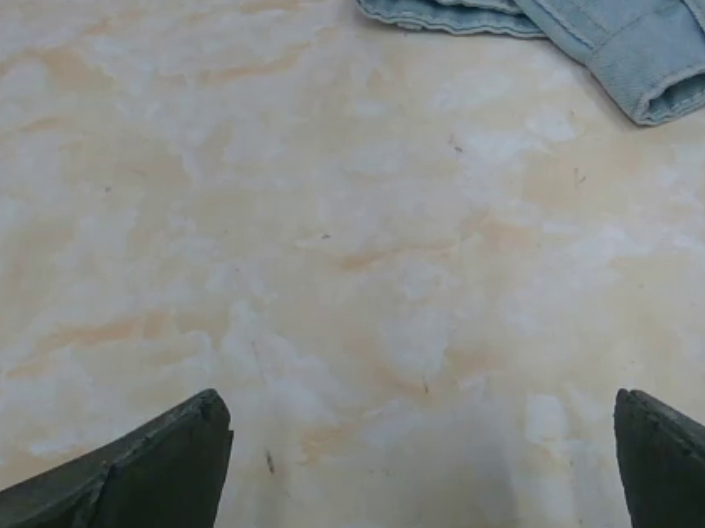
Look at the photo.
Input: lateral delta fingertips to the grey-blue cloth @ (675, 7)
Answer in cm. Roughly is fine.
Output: right: 10 centimetres
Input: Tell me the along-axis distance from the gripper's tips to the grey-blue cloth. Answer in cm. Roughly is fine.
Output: ~19 centimetres
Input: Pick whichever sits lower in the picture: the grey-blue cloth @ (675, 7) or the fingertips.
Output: the fingertips
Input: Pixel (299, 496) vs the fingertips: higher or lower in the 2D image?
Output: lower
